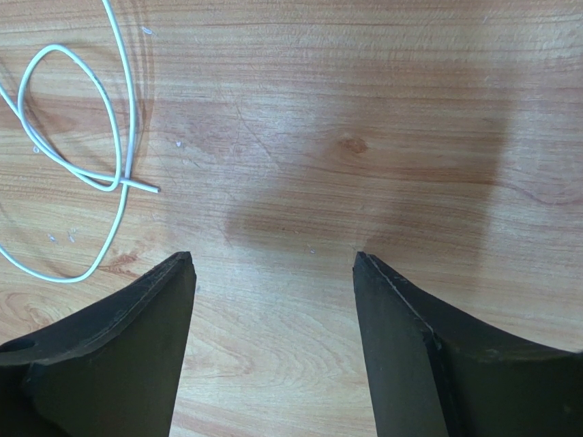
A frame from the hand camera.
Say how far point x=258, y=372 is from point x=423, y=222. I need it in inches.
about 3.7 in

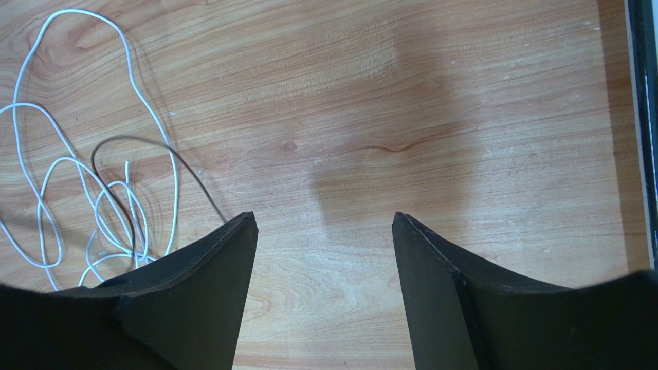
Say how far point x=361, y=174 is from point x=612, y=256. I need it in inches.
about 4.8 in

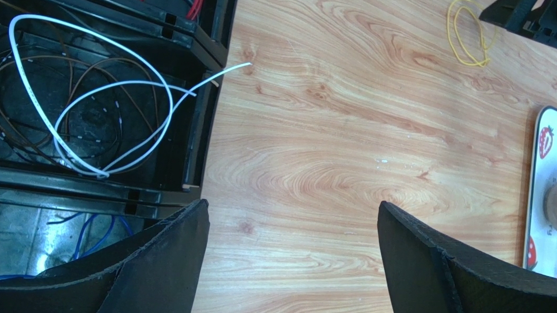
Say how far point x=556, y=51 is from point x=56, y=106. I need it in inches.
about 31.6 in

